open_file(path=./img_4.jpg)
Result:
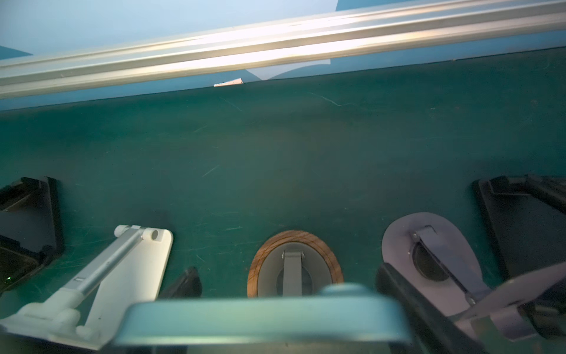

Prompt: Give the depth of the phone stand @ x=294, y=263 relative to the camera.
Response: Somewhere near 0.178 meters.

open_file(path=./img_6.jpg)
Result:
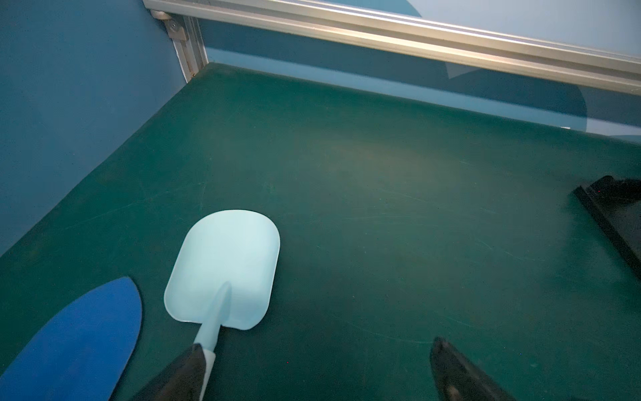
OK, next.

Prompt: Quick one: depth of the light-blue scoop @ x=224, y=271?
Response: The camera is 0.158 meters from the light-blue scoop @ x=224, y=271.

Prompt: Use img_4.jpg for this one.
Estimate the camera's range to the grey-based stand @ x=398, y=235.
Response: It's 0.202 meters away.

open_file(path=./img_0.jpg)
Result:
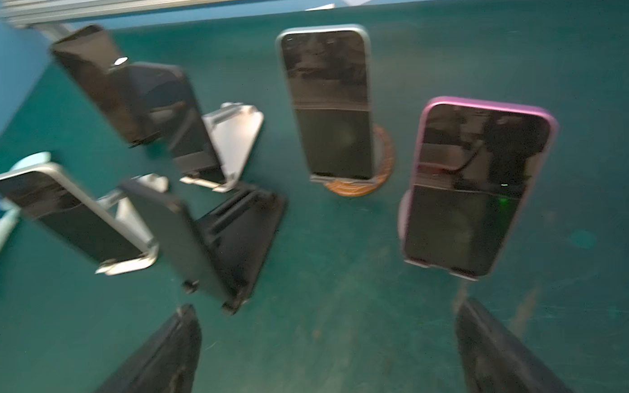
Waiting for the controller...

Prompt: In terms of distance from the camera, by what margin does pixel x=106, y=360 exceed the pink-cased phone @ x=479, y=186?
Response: 0.162 meters, approximately.

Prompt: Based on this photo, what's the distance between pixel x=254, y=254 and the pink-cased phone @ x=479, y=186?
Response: ~0.236 meters

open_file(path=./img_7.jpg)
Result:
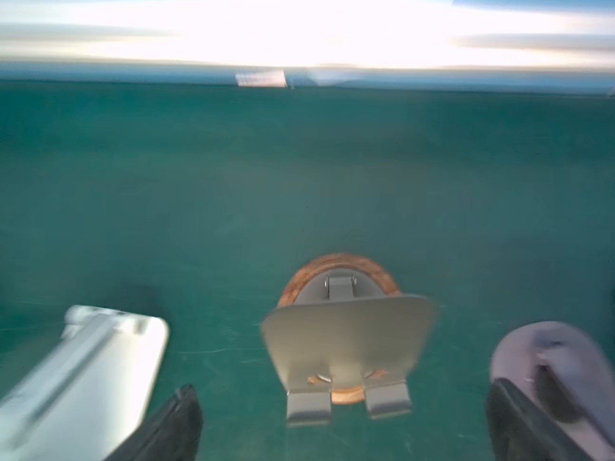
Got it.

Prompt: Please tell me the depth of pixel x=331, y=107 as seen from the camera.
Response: The camera is 0.291 meters from pixel x=331, y=107.

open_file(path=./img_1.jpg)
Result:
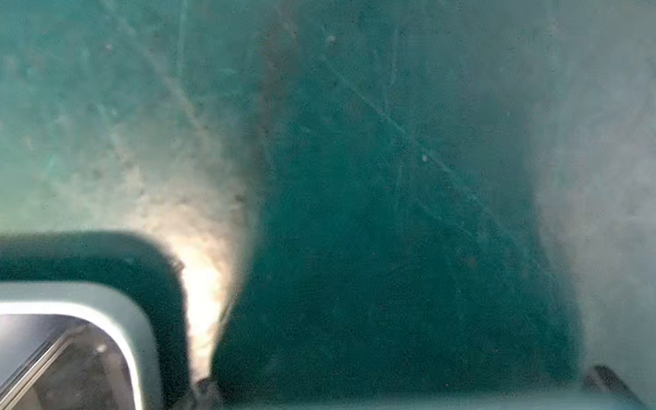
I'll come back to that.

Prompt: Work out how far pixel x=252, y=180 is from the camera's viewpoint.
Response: Pixel x=252, y=180 sits about 0.090 meters away.

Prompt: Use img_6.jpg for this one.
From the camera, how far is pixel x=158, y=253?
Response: 0.178 meters.

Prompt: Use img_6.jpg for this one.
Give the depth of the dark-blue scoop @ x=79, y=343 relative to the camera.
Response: Approximately 0.134 meters.

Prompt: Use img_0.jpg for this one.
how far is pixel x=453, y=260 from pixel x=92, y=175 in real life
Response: Close to 0.505 meters.

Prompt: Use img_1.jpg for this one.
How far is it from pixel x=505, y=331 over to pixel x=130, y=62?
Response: They're about 0.086 meters apart.

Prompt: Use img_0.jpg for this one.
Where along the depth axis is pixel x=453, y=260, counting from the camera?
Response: 0.255 meters, roughly.

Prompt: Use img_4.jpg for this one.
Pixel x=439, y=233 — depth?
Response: Estimated at 0.198 meters.

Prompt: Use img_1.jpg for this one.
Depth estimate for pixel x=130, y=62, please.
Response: Pixel x=130, y=62 sits about 0.085 meters away.

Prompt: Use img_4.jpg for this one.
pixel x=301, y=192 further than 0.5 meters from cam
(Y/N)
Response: N

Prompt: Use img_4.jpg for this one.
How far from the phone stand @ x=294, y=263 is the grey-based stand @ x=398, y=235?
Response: About 0.111 meters, straight-line.

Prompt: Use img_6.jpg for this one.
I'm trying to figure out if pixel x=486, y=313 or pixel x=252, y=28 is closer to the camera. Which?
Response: Pixel x=486, y=313 is nearer.

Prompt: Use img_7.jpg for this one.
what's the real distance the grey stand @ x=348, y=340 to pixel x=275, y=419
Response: Looks like 0.113 meters.

